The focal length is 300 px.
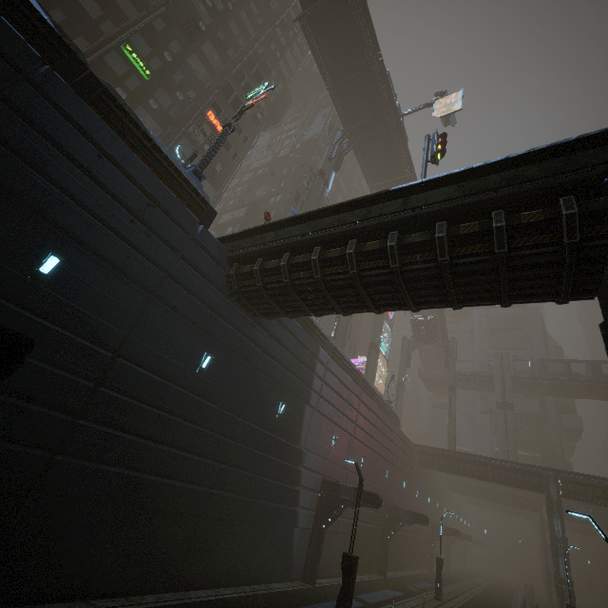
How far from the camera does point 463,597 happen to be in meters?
26.4

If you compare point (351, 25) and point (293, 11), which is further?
point (293, 11)

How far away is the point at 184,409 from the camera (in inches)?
438

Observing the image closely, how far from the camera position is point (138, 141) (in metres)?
11.1

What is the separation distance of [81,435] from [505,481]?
3863 cm

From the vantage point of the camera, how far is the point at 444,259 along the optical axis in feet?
27.2

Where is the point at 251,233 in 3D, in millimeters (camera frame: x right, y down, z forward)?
(-2148, -2883, 12383)

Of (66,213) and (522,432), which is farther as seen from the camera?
(522,432)

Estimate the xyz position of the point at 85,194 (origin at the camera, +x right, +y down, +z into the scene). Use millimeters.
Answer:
(-6410, -3226, 8938)

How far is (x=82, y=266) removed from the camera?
351 inches

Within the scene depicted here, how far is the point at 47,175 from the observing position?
27.0 ft

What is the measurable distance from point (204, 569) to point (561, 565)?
33.0 meters

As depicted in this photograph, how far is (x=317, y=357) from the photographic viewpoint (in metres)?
19.2

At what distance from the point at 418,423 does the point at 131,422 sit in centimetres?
7576

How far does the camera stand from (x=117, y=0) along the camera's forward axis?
2173 centimetres

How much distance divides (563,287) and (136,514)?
14066mm

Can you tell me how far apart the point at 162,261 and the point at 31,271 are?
362 centimetres

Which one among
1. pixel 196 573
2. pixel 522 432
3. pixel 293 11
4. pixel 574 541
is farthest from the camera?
pixel 574 541

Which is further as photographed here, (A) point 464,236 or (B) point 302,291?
(B) point 302,291

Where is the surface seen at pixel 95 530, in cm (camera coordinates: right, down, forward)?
(-599, 650, 873)

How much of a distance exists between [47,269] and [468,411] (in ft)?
230

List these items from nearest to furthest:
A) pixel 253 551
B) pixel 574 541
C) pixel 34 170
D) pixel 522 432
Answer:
pixel 34 170
pixel 253 551
pixel 522 432
pixel 574 541

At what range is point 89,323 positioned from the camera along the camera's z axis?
897cm
